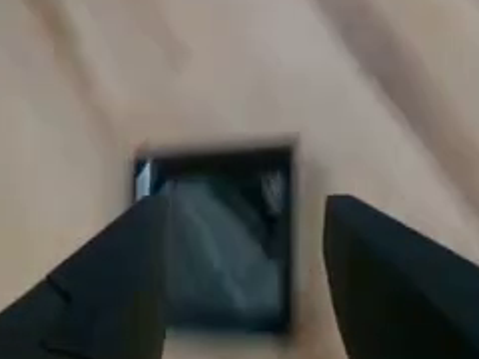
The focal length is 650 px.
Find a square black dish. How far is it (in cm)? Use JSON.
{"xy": [224, 186], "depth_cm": 22.2}
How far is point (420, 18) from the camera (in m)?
0.215
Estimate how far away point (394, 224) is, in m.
0.092
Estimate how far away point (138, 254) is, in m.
0.082
